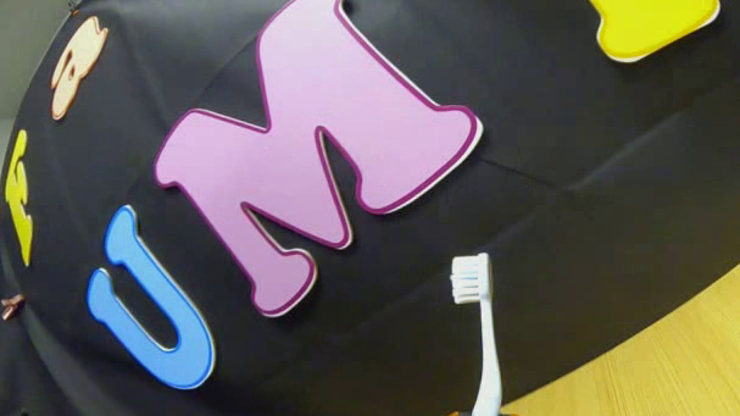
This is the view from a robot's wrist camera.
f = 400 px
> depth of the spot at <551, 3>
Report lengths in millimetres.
Estimated at 299 mm.
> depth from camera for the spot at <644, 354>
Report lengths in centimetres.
Roughly 31.7 cm.
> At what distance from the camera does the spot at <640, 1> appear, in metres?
Roughly 0.259 m from the viewpoint.
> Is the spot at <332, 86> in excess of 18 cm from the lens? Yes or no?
Yes.
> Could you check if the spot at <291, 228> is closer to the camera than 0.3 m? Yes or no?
No.
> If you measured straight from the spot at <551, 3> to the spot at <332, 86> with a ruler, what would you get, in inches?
Somewhere around 9.3 in.
